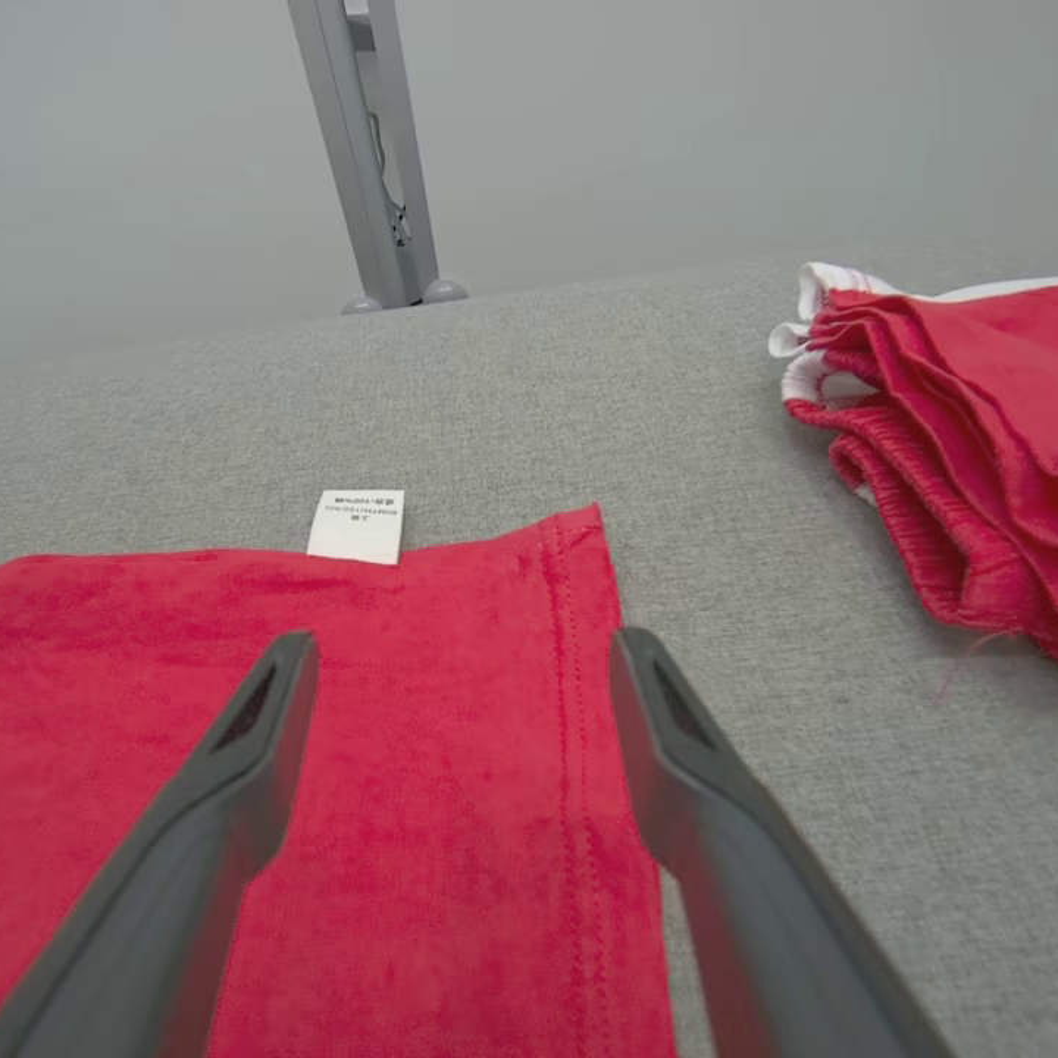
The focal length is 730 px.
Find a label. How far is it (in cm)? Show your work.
Pixel: (357, 528)
Endpoints: (313, 520), (402, 528)
Size in pixels = √((402 - 313)² + (528 - 520)²) = 89 px
True size ≈ 2.6 cm
Depth = focal length × true size / size in pixels = 730 × 2.6 / 89 = 21.3 cm
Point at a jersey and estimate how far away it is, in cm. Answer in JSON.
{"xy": [25, 735], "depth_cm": 18.9}
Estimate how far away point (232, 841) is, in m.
0.077
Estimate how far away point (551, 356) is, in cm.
28.9
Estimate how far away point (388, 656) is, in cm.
18.8
